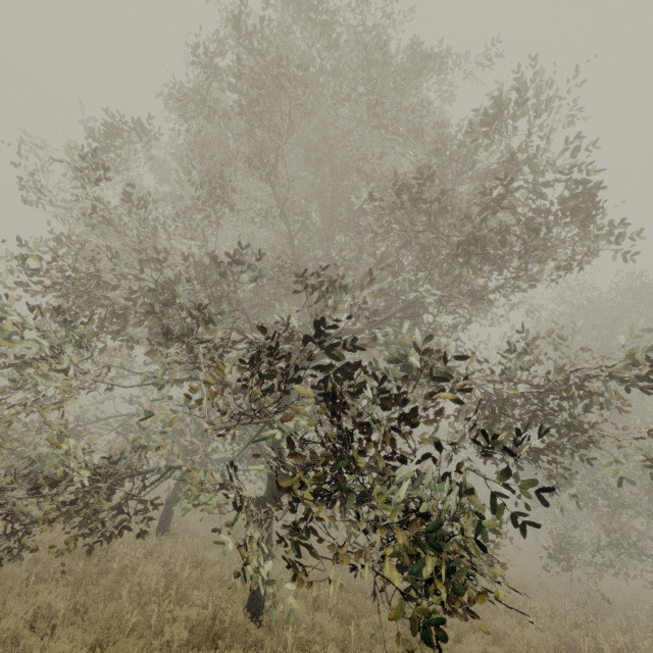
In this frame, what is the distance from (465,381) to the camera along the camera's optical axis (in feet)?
10.00

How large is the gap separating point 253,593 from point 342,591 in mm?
5405

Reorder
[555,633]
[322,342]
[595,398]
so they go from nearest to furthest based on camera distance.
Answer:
[322,342], [595,398], [555,633]

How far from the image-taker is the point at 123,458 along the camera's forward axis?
7.78 meters

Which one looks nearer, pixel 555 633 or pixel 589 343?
pixel 555 633

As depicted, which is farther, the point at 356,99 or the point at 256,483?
the point at 256,483

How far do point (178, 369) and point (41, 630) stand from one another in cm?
500

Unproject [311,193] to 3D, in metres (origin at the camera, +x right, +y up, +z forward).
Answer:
(-0.52, 4.65, 11.40)

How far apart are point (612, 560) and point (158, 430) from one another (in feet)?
51.2

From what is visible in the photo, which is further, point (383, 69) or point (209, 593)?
point (383, 69)

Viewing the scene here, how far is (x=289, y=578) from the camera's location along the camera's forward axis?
947 cm

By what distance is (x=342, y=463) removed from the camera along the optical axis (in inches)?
132

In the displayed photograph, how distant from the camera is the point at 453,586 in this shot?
2451 mm

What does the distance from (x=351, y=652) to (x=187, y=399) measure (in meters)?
6.30

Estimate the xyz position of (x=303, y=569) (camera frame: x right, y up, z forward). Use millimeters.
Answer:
(-284, -3013, 4043)

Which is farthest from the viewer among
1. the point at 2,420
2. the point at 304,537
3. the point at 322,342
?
the point at 2,420

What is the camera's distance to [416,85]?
679 centimetres

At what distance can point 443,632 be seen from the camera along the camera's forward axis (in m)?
2.73

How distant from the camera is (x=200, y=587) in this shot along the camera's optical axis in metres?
6.86

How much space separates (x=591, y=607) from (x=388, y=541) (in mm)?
14632

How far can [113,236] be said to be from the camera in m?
8.52

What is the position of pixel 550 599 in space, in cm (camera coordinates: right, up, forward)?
(770, -938, 1123)

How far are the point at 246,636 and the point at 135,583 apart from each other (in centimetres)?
257
